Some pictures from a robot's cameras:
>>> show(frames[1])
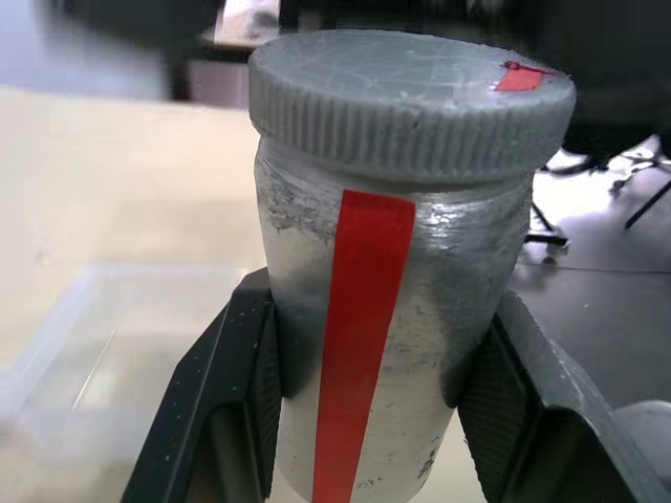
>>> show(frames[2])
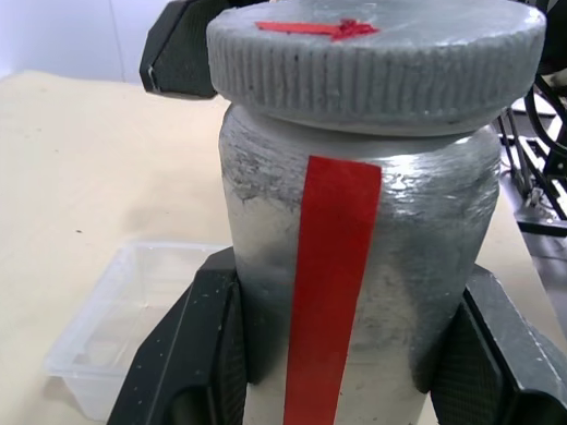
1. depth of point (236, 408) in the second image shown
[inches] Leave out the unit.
2.7
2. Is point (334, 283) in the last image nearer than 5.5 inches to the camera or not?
yes
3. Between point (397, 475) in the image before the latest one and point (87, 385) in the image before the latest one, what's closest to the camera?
point (397, 475) in the image before the latest one
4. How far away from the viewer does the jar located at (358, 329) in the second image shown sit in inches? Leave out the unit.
2.5
